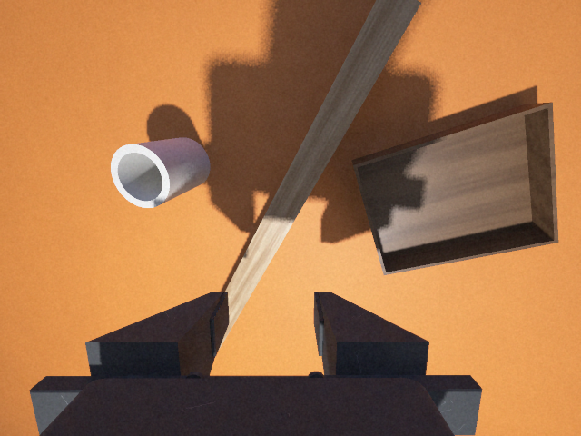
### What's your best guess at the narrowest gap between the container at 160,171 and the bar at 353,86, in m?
about 0.048 meters

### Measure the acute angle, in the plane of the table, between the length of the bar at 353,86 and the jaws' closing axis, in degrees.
about 62°

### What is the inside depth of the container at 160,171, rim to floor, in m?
about 0.039 meters

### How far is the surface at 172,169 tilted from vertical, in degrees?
about 1°

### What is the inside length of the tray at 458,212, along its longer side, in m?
about 0.085 meters

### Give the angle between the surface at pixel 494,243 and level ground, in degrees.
about 90°

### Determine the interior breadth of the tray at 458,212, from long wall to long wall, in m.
about 0.067 meters

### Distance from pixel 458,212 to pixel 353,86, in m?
about 0.096 meters

